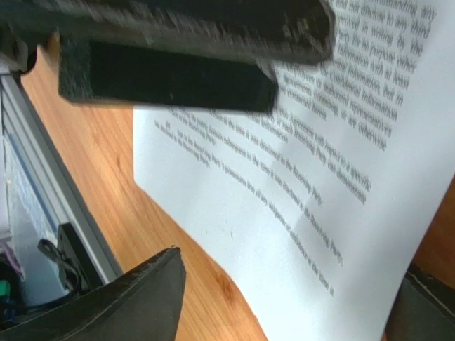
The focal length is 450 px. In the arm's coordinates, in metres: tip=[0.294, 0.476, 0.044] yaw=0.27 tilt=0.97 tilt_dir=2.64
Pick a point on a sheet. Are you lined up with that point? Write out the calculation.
Sheet: pixel (301, 189)
Going straight down, the gripper lands at: (332, 241)
Offset right in the image ≈ -0.016 m
Offset up in the image ≈ 0.016 m
Image right, in the arm's axes = (cos(yaw), sin(yaw)) = (cos(0.27), sin(0.27)) = (0.964, 0.267)
Image up, in the arm's axes = (-sin(yaw), cos(yaw)) = (-0.267, 0.964)
Move = offset right · image right + offset up · image up = -0.016 · (0.964, 0.267) + 0.016 · (-0.267, 0.964) = (-0.020, 0.011) m
Goal = tip + move = (0.294, 0.476) + (-0.020, 0.011) = (0.274, 0.487) m
Length of the move = √((-0.020)² + 0.011²) = 0.023 m
Lined up (within 0.02 m)? 0.023 ≥ 0.02, so no
